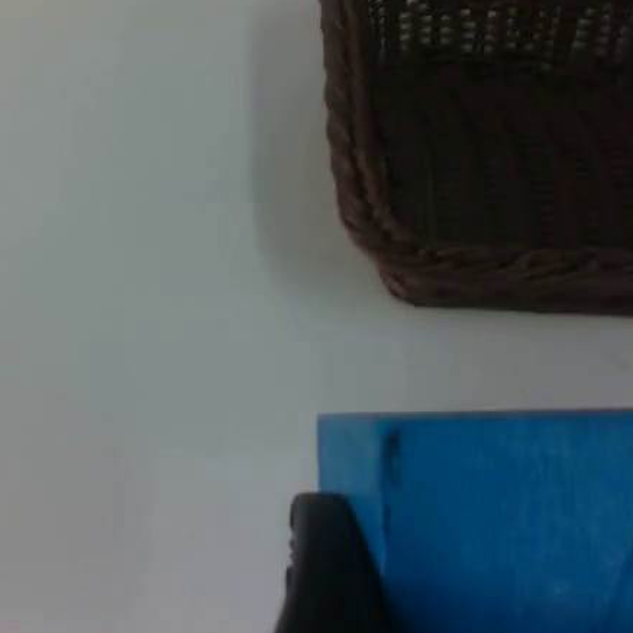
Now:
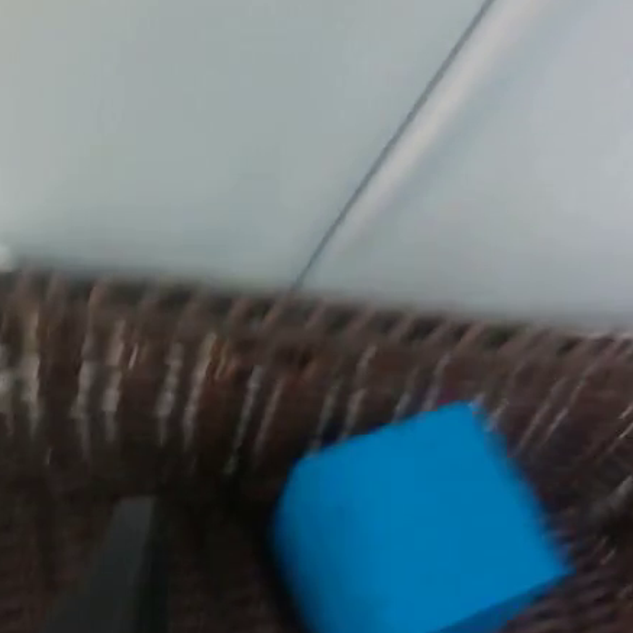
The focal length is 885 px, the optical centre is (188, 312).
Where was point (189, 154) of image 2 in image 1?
out of view
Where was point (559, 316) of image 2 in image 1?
out of view
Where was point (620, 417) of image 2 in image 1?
out of view
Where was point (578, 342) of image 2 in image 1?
out of view
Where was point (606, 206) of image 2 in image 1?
out of view
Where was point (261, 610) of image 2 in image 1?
[552, 135]
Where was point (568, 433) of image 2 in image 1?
out of view
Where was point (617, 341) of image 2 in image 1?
out of view
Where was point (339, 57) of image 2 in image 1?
out of view
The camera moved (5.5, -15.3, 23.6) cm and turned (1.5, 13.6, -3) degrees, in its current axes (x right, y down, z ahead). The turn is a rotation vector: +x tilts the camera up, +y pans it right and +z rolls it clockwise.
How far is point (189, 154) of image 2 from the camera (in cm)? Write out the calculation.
Match in image 1: out of view, so can't triangulate
Estimated depth ~ 28.1 cm
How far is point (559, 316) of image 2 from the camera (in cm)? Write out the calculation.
Match in image 1: out of view, so can't triangulate
Estimated depth ~ 40.2 cm
